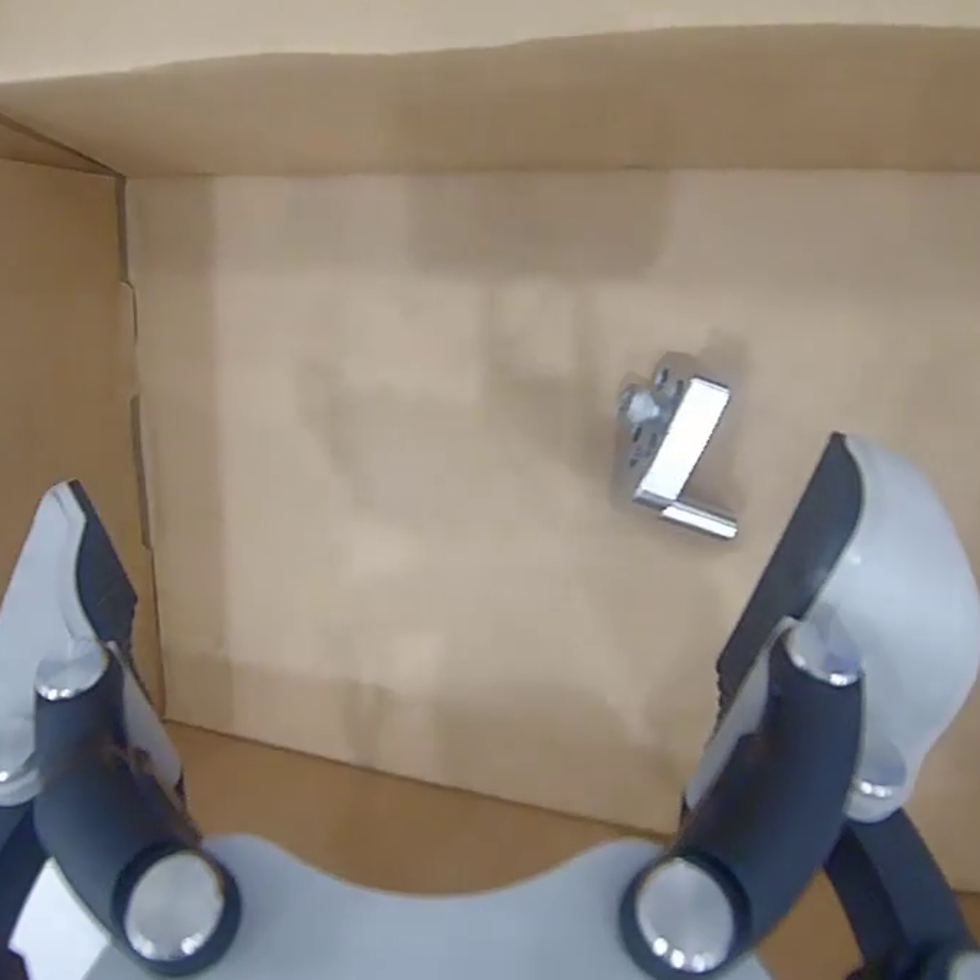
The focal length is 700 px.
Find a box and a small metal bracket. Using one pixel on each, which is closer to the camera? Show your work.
Box: at (895, 69), depth ≈ 12.1 cm
Small metal bracket: at (670, 418), depth ≈ 16.9 cm
Depths: 12.1 < 16.9
Closer to the camera: box
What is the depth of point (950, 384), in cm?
17.1
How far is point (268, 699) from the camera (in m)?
0.243
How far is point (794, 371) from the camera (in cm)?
18.0
